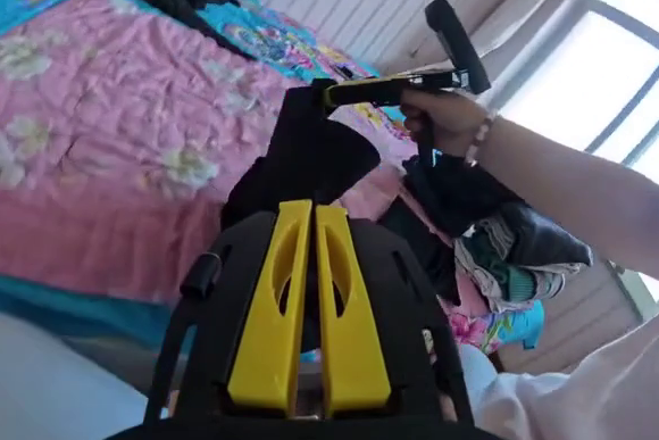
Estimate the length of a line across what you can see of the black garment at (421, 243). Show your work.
Physical size ≈ 29.4 cm
Edge pixels: (391, 205), (457, 287)
Size in the image = √((457 − 391)² + (287 − 205)²) = 105 px
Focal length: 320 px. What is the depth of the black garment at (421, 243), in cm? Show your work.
Distance = focal length × physical size ÷ size in the image = 320 × 29.4 ÷ 105 = 89.6 cm
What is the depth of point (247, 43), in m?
1.18
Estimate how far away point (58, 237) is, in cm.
30.1
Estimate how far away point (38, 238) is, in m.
0.28
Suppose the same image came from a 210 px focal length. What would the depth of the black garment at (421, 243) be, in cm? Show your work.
Distance = focal length × physical size ÷ size in the image = 210 × 29.4 ÷ 105 = 58.8 cm
